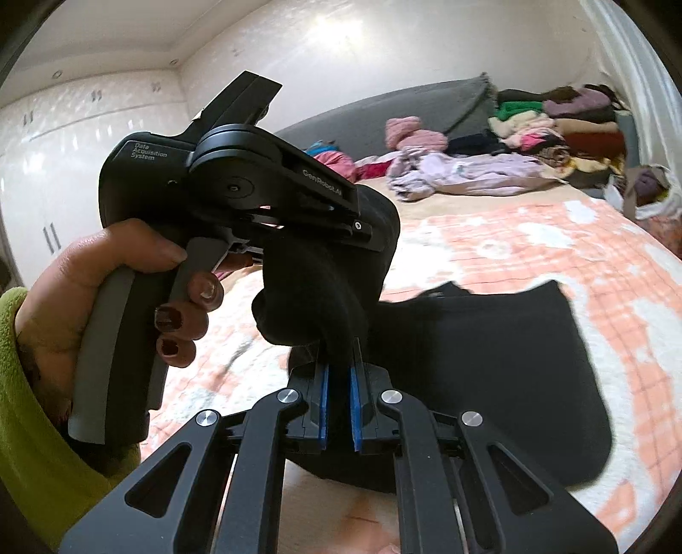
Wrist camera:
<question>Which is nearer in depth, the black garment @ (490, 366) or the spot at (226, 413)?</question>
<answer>the black garment @ (490, 366)</answer>
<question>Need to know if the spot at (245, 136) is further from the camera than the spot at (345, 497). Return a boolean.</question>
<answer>false</answer>
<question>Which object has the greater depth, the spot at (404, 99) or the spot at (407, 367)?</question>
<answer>the spot at (404, 99)</answer>
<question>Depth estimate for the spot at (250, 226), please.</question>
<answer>4.0 inches</answer>
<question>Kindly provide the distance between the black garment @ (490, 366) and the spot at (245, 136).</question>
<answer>9.3 inches</answer>
